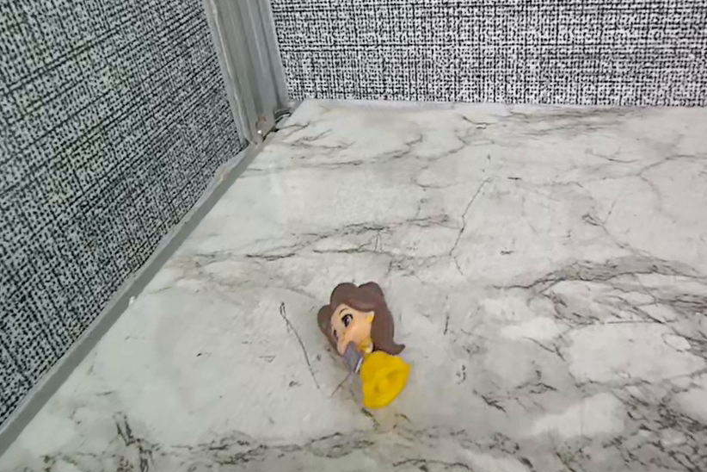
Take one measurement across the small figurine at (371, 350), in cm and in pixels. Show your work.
Real span ≈ 5.3 cm
Edges: (338, 284), (395, 397)
Apparent span = √((395 - 338)² + (397 - 284)²) = 127 px
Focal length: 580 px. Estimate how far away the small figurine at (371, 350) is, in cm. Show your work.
Distance = focal length · real span / apparent span = 580 · 5.3 / 127 = 24.2 cm
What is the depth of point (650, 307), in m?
0.29
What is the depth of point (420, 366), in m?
0.27
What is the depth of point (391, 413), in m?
0.25
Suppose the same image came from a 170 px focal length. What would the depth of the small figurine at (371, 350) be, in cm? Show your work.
Distance = focal length · real span / apparent span = 170 · 5.3 / 127 = 7.1 cm
